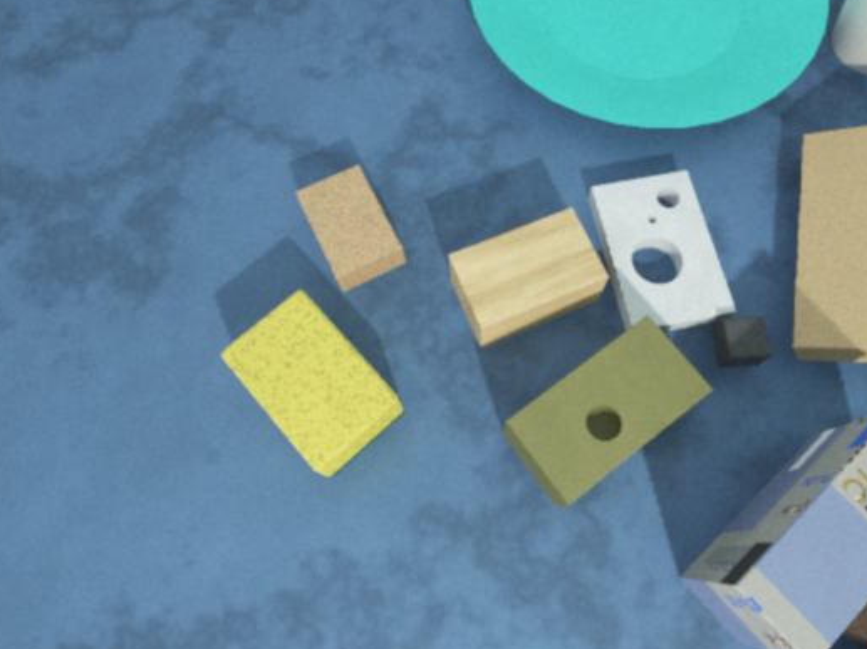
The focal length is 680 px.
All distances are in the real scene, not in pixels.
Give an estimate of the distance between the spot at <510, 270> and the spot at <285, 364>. Around 140 millimeters
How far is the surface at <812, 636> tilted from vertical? Around 90°
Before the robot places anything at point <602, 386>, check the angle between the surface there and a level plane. Around 0°
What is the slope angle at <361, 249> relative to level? Around 0°
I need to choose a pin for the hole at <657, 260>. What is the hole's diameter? Around 33 millimeters
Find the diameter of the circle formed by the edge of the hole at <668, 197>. Around 15 millimeters
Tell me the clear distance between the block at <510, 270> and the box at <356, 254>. Around 33 millimeters
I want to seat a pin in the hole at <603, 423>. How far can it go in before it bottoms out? Around 13 millimeters
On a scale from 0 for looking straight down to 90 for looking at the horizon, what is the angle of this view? Around 18°
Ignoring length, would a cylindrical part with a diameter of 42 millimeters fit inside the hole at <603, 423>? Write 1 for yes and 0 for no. 0
